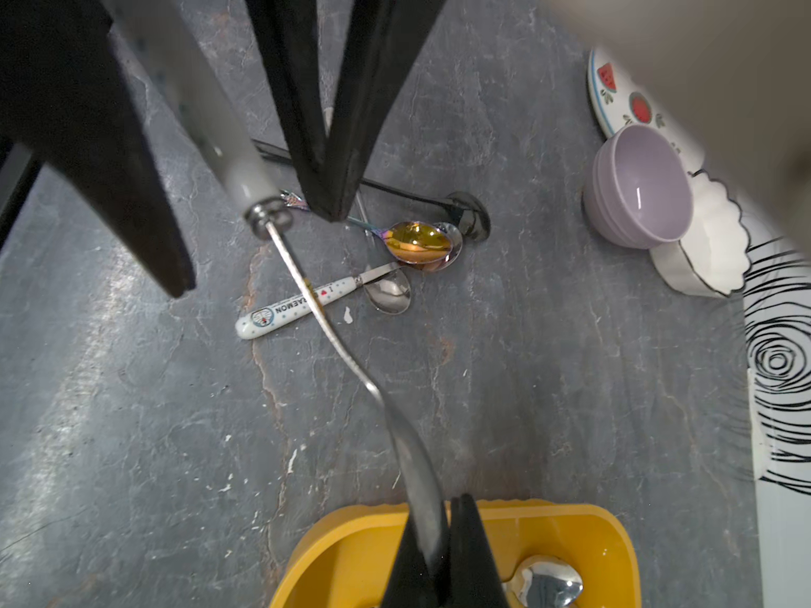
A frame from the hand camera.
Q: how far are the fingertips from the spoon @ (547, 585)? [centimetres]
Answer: roughly 23.9 cm
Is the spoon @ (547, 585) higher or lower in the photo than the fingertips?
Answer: lower
